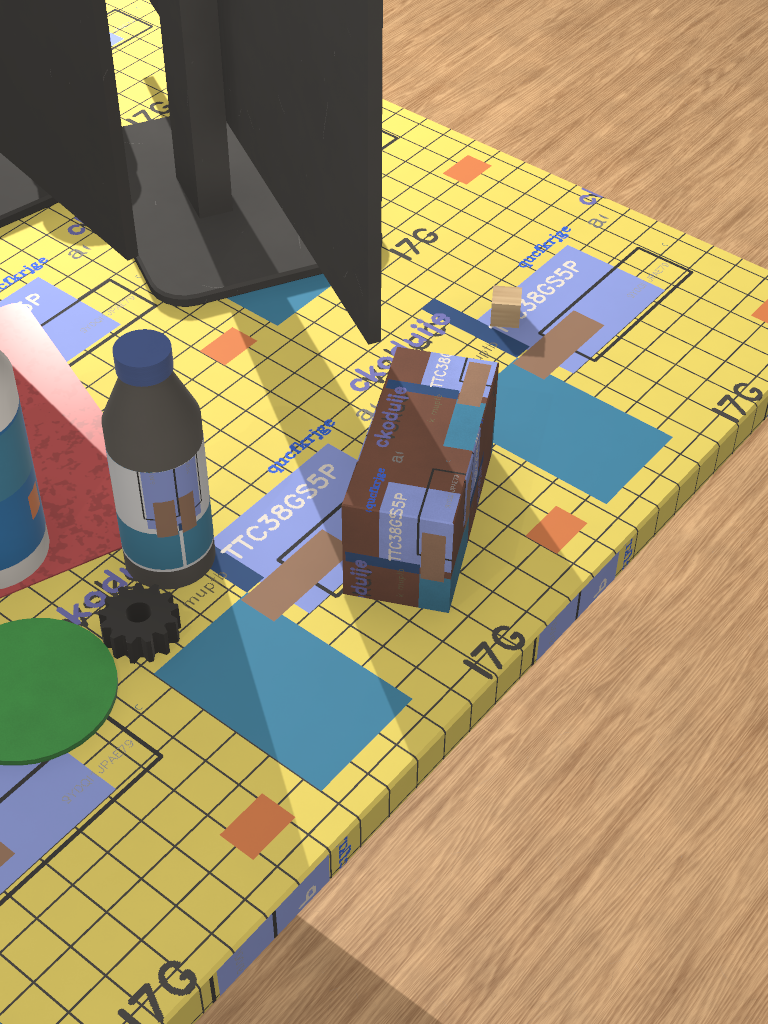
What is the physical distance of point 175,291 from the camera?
3.554 feet

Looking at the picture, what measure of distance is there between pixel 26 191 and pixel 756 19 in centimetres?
189.8

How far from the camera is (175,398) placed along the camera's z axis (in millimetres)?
828

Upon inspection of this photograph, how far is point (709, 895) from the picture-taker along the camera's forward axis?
61.31 inches

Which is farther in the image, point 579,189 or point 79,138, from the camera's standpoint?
point 579,189

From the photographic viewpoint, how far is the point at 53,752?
32.61 inches

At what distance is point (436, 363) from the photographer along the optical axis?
3.071ft

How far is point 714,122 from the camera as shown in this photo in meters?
2.501

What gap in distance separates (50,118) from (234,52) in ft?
0.456

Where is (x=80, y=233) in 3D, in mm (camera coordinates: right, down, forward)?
(-217, -200, 1144)

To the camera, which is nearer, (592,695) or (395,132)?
(395,132)

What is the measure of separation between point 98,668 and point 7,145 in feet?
1.227

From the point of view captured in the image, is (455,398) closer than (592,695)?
Yes

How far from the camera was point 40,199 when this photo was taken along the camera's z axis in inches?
45.54

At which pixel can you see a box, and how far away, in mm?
[419, 480], 869 mm

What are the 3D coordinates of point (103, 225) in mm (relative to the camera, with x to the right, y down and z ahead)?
(-171, -175, 974)

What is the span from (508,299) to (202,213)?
0.236 m

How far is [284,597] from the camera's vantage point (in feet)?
2.979

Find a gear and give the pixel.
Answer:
(140,622)
